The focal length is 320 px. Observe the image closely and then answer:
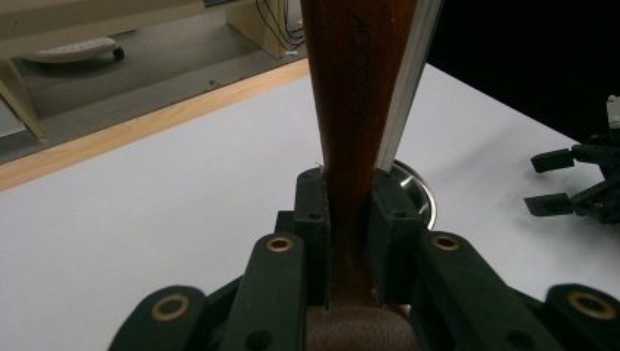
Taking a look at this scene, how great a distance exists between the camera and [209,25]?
214.8 cm

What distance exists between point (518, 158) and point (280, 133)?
0.34m

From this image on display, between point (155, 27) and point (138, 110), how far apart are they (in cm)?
92.9

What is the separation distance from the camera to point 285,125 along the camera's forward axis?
0.47m

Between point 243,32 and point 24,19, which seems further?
point 243,32

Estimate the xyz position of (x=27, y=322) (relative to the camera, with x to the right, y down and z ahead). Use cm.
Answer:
(-24.1, 12.5, 26.9)

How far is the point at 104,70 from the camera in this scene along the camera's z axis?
67.76 inches

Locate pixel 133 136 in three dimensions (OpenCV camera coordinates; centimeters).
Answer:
(-25.6, -5.7, 45.9)

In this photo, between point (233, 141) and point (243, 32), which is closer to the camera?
point (233, 141)

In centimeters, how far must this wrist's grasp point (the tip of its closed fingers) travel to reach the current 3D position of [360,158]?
3.5

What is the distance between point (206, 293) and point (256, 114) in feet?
0.90

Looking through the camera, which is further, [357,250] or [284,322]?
[357,250]

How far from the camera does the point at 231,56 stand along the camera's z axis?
1.88m

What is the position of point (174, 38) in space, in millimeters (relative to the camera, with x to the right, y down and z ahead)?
(-857, -868, 1997)

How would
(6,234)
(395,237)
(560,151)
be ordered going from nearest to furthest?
(395,237) → (6,234) → (560,151)

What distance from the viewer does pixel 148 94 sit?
5.213ft

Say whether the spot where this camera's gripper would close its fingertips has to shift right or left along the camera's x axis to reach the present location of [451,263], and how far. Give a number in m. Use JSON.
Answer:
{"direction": "right", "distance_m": 0.018}

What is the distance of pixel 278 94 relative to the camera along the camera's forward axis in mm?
519

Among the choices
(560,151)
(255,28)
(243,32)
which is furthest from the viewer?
(243,32)

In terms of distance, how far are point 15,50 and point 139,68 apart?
64.9 centimetres

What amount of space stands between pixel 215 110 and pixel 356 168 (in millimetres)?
467

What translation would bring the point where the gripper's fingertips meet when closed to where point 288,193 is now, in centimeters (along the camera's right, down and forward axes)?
(-3.5, 1.4, 26.4)

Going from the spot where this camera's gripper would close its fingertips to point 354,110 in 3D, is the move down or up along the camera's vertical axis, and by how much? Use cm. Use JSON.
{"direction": "up", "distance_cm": 2.2}

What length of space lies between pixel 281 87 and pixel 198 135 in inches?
6.63

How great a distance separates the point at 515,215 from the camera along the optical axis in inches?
14.63

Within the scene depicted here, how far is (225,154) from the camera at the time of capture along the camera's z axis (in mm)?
419

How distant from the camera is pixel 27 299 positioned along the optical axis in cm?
28.2
